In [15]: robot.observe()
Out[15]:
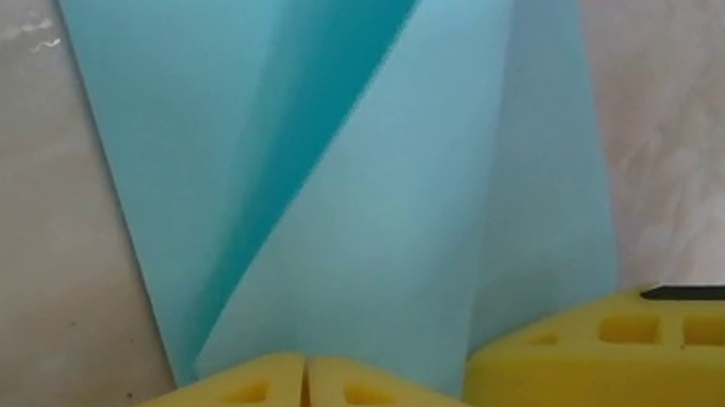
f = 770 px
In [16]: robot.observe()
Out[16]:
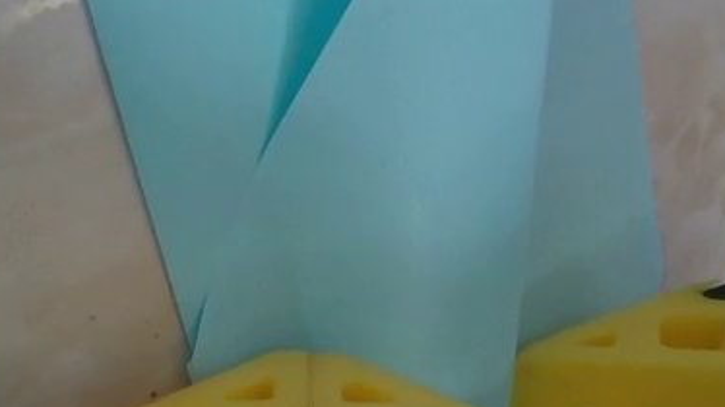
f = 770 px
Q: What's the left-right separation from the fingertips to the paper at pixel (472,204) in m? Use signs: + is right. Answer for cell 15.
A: +0.023
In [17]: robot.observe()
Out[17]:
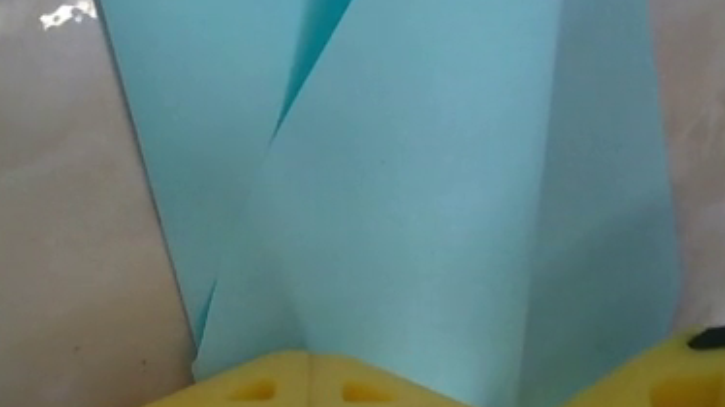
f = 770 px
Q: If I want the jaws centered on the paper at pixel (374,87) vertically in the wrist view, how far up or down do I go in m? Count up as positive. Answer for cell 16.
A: +0.038
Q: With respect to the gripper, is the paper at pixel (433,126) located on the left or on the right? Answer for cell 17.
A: right
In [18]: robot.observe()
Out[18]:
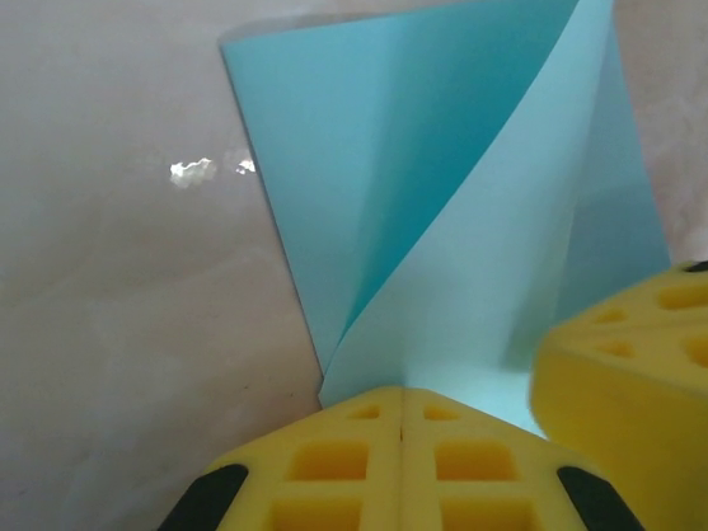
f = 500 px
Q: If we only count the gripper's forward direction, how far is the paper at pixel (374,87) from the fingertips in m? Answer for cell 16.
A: 0.007
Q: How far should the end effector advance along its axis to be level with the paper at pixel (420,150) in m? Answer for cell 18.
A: 0.019
